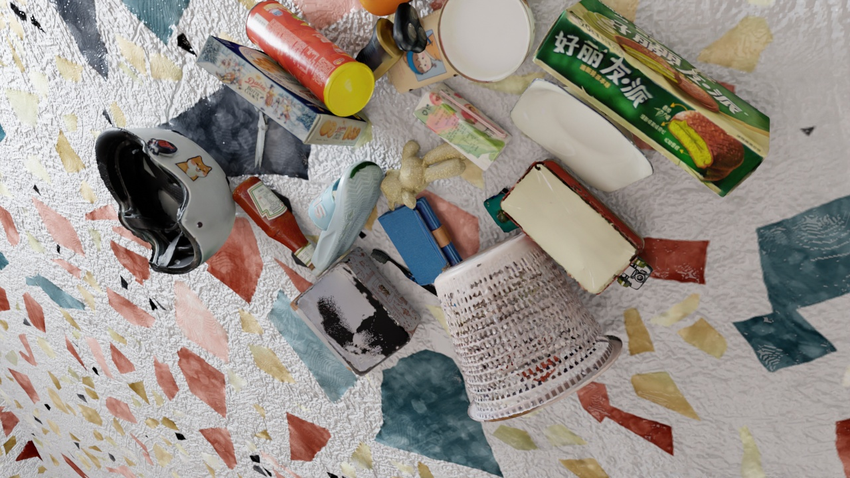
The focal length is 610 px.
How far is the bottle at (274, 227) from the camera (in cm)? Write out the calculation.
Edge pixels: (235, 188), (314, 267)
True span ≈ 19.4 cm
Span in the image = √((314 - 235)² + (267 - 188)²) = 112 px
Depth = focal length · true span / span in the image = 610 · 19.4 / 112 = 105.7 cm
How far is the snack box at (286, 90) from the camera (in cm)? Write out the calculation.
Edge pixels: (203, 45), (356, 143)
True span ≈ 24.7 cm
Span in the image = √((356 - 203)² + (143 - 45)²) = 182 px
Depth = focal length · true span / span in the image = 610 · 24.7 / 182 = 82.8 cm
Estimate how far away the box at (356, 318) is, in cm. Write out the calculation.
Edge pixels: (323, 273), (394, 353)
True span ≈ 18.8 cm
Span in the image = √((394 - 323)² + (353 - 273)²) = 107 px
Depth = focal length · true span / span in the image = 610 · 18.8 / 107 = 107.2 cm
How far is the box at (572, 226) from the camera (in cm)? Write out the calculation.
Edge pixels: (520, 178), (639, 286)
True span ≈ 19.8 cm
Span in the image = √((639 - 520)² + (286 - 178)²) = 161 px
Depth = focal length · true span / span in the image = 610 · 19.8 / 161 = 75.0 cm
